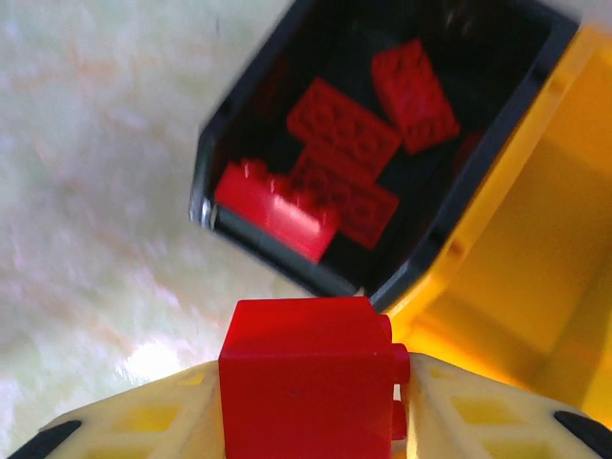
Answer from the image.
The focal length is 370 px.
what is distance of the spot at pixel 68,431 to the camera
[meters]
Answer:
0.06 m or so.
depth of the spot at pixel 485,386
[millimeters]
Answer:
Somewhere near 72 mm.
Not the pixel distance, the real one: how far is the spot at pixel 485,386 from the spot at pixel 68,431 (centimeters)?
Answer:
roughly 7 cm
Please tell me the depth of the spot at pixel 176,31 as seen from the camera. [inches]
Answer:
That's 10 in.
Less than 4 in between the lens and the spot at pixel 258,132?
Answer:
No
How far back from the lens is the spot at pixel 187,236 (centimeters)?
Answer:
Around 25 cm.
